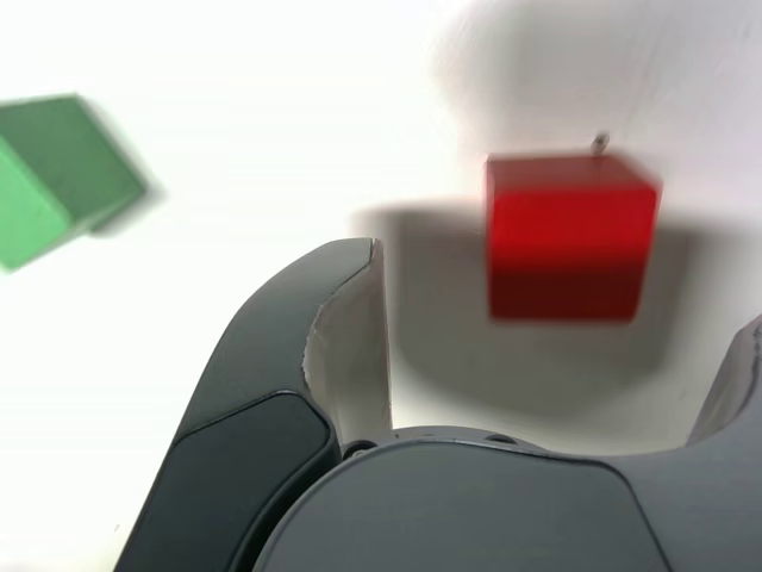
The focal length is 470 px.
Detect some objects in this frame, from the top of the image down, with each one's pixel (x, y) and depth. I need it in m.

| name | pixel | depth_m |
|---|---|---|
| green cube | [61, 176] | 0.148 |
| red cube | [569, 237] | 0.120 |

